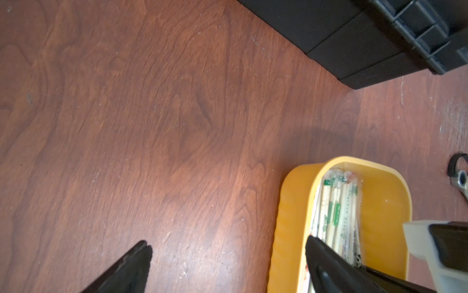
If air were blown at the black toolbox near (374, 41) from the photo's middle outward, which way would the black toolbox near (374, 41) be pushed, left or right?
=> Right.
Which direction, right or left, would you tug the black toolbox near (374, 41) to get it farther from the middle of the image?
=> Right.
